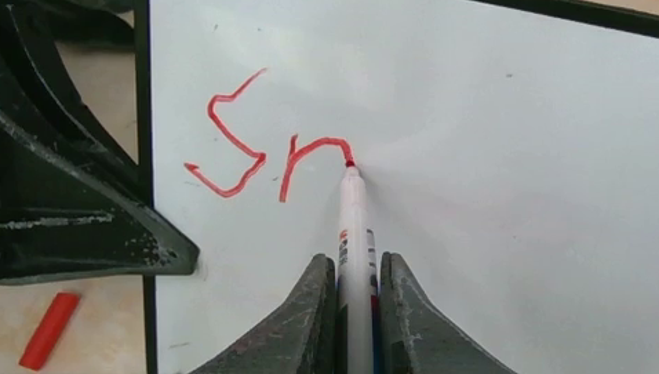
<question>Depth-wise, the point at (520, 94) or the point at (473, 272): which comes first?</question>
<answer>The point at (520, 94)</answer>
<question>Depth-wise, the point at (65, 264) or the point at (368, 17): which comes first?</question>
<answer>The point at (368, 17)</answer>
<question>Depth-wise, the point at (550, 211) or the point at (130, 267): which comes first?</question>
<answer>The point at (550, 211)</answer>
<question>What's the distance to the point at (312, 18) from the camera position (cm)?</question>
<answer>Approximately 18.7 centimetres</answer>
